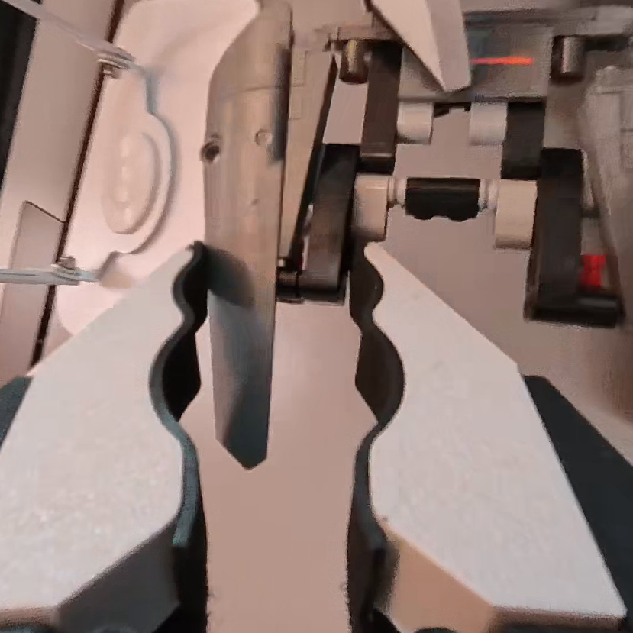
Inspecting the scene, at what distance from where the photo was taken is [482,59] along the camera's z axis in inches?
5.48

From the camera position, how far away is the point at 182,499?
73mm

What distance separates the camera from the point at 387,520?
0.236ft

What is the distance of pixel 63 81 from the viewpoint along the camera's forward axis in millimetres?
486

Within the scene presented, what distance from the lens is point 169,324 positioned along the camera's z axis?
0.103 m

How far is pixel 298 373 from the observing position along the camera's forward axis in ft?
0.871

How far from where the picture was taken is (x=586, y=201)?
0.136 metres

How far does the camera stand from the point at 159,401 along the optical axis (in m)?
0.088
